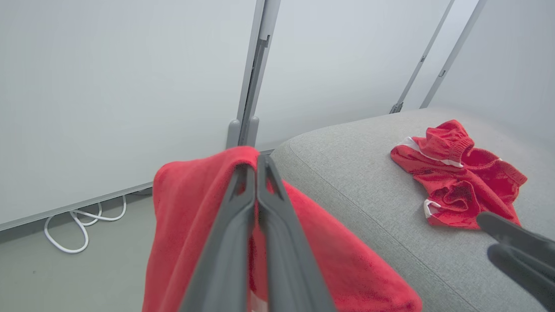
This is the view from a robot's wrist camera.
<question>Does the camera see the spot at (x=117, y=140) from a shorter distance than the spot at (x=493, y=49)?</question>
<answer>yes</answer>
<question>Of the spot at (x=374, y=232) and the spot at (x=388, y=27), which has the smaller depth?</question>
<answer>the spot at (x=374, y=232)</answer>
<question>Q: distance between the spot at (x=407, y=46) and the spot at (x=388, y=27)?</question>
<answer>around 9.4 inches</answer>
<question>Tell me the distance from the viewpoint to the spot at (x=407, y=46).</question>
<answer>around 46.2 inches</answer>
<question>Estimate how far the spot at (x=61, y=188) lies from the spot at (x=283, y=60) in the physical scene.</question>
<answer>around 27.1 inches</answer>
<question>Tell me the distance from the viewpoint to the spot at (x=61, y=188).</question>
<answer>around 21.1 inches</answer>
<question>Would you say the spot at (x=283, y=60) lies more than 38 inches from where the camera is?</question>
<answer>no</answer>
